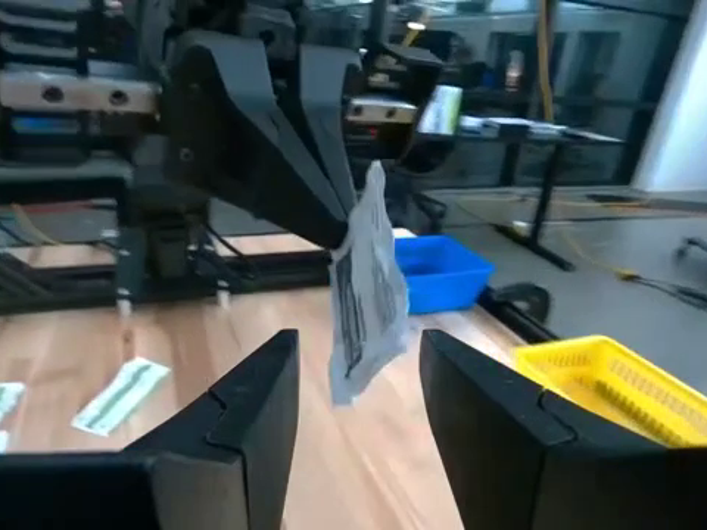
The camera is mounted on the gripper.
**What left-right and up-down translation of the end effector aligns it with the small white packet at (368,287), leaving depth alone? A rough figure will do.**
Right by 1 mm; up by 7 mm

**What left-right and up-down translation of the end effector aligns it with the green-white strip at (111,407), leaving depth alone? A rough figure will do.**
Left by 181 mm; down by 187 mm

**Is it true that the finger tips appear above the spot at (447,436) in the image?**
Yes

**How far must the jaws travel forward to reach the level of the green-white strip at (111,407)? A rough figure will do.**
Roughly 222 mm

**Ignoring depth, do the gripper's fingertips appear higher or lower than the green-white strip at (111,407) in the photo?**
Higher

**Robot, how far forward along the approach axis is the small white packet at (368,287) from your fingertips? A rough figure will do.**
Roughly 16 mm

